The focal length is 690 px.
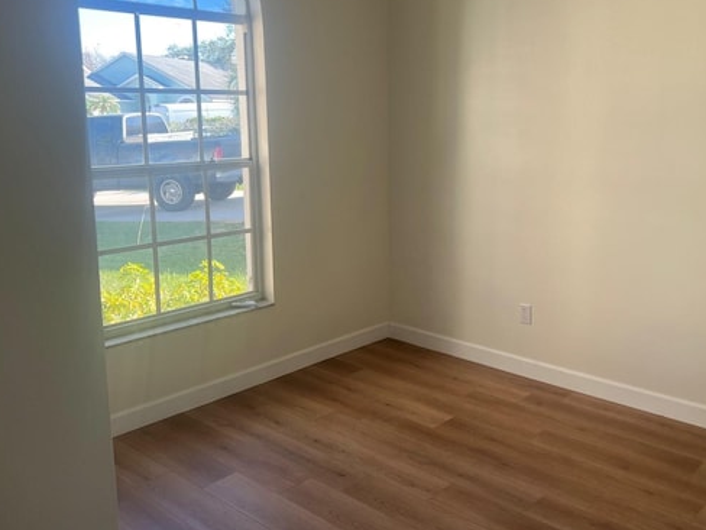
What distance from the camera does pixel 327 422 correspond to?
3204 millimetres

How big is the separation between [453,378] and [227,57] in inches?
78.7

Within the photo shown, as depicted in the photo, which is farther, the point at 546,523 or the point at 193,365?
the point at 193,365

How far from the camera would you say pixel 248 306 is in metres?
3.57

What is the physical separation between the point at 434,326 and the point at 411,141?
43.0 inches

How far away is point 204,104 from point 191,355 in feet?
3.91

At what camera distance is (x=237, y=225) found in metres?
3.53

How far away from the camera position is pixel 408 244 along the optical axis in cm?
412

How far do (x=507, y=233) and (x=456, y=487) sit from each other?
57.6 inches

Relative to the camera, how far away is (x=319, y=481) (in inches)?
106

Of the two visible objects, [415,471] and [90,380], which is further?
[415,471]

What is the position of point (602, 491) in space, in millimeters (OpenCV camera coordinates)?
(925, 837, 2584)

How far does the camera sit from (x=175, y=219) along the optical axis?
3.25 m

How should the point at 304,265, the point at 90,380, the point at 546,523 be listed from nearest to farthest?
the point at 90,380 → the point at 546,523 → the point at 304,265

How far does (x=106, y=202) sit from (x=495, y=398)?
6.66 ft

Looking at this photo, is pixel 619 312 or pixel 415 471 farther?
pixel 619 312

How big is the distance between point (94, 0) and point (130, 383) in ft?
5.37

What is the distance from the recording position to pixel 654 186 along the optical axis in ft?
9.97

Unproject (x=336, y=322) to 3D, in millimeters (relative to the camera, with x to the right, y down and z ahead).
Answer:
(-95, 327, 4015)

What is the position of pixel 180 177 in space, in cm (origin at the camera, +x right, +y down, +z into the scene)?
(-80, -41, 324)

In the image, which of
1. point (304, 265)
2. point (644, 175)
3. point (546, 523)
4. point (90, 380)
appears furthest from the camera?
point (304, 265)

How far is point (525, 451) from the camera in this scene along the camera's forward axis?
9.50 feet

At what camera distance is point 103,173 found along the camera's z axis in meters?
2.96
